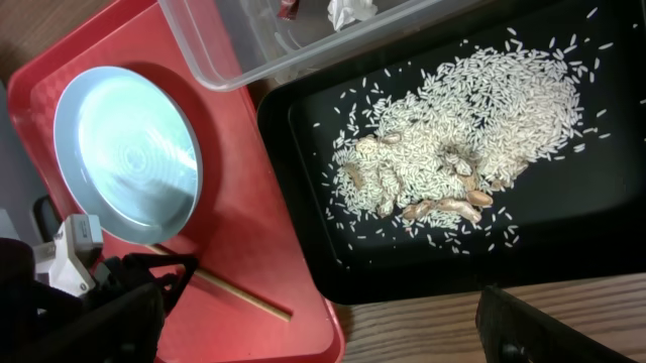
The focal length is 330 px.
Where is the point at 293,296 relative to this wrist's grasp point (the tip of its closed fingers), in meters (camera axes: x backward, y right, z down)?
(-0.242, -0.027, 0.085)

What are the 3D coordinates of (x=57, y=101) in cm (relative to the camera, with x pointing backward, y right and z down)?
(-36.4, -29.5, -8.9)

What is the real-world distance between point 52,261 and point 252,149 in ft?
0.642

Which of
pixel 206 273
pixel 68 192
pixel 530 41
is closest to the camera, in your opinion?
pixel 530 41

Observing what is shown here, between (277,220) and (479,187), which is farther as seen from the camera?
(277,220)

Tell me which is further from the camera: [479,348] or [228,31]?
[479,348]

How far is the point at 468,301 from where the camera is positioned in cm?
28.3

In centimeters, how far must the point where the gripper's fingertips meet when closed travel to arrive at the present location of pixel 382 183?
19.0

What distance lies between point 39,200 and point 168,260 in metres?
0.208

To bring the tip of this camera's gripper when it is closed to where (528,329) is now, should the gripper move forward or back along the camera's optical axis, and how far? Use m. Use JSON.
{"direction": "back", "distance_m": 0.022}

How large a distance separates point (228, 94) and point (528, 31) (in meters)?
0.239

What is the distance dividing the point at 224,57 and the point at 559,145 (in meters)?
0.240

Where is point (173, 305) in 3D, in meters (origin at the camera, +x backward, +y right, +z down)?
(-0.288, -0.130, 0.110)

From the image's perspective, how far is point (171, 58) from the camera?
0.306 meters

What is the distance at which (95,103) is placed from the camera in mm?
343

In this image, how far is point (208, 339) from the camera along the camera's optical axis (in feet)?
1.286

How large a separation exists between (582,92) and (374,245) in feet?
0.624

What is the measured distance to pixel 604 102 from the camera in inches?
8.54

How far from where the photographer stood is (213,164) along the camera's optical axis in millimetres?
323

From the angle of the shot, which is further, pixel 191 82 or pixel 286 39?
pixel 191 82

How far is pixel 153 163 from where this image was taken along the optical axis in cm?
34.1

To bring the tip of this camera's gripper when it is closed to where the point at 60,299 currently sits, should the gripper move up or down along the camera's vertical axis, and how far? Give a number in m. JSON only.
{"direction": "down", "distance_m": 0.052}

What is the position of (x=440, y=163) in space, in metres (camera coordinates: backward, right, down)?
(-0.256, 0.094, -0.013)

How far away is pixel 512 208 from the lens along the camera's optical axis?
251 mm

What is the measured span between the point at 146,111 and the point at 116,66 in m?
0.057

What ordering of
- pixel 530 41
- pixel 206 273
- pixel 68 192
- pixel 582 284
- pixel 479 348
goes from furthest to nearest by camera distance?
pixel 68 192, pixel 206 273, pixel 479 348, pixel 582 284, pixel 530 41

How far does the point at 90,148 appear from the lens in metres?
0.362
